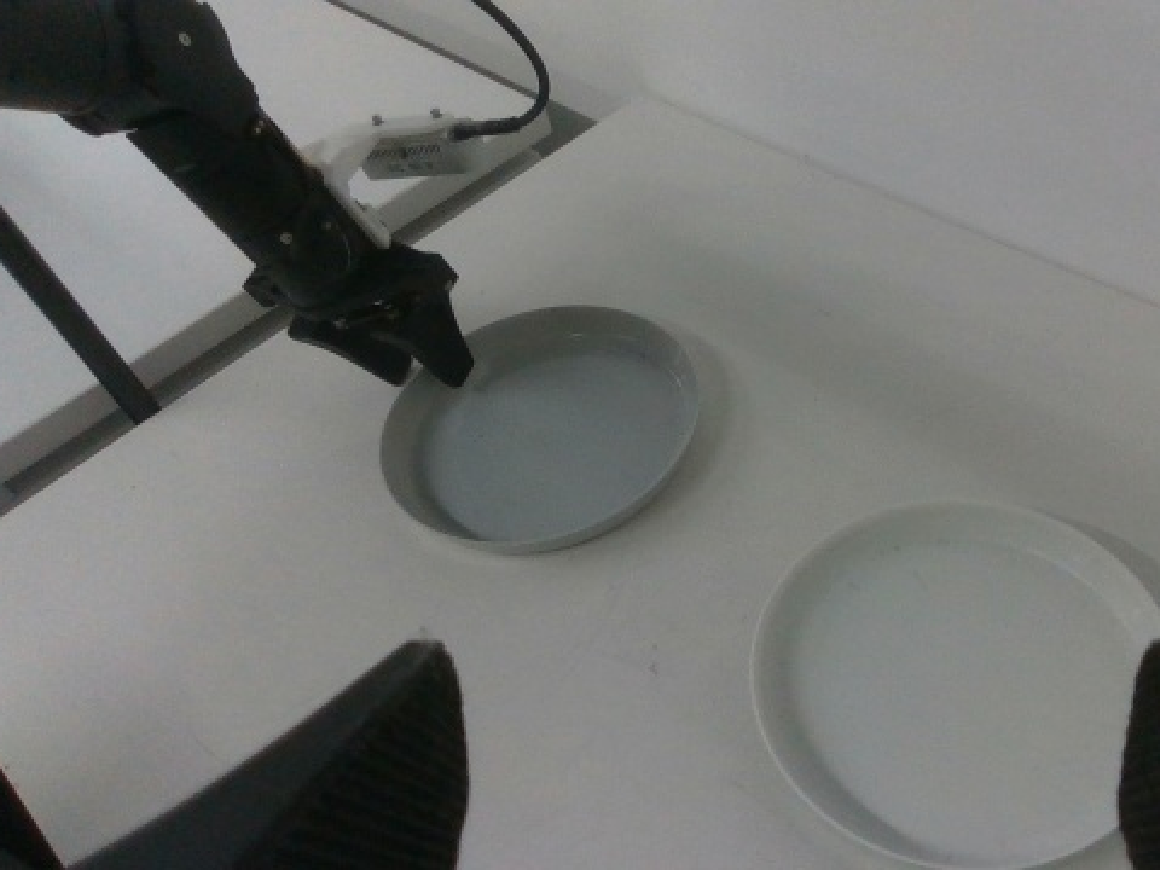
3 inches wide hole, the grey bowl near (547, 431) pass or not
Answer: Nope
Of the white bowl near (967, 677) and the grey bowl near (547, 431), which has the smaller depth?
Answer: white bowl
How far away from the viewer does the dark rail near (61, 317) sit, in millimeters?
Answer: 593
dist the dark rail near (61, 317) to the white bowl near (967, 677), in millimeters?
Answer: 509
